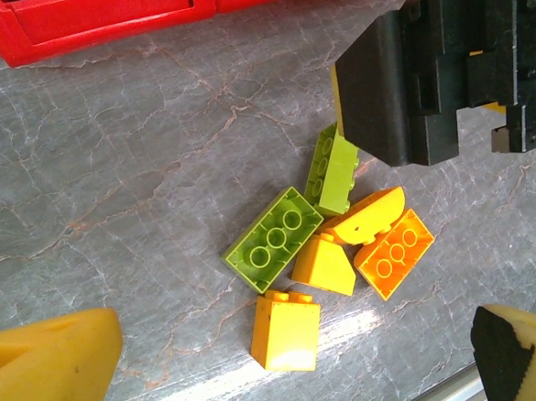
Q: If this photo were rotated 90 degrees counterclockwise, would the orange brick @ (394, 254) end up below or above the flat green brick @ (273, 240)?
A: above
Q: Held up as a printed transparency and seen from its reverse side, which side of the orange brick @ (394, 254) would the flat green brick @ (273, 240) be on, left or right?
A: right
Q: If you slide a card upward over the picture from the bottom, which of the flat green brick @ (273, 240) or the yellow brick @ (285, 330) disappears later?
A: the flat green brick
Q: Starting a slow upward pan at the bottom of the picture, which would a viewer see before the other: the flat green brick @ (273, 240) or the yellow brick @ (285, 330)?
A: the yellow brick
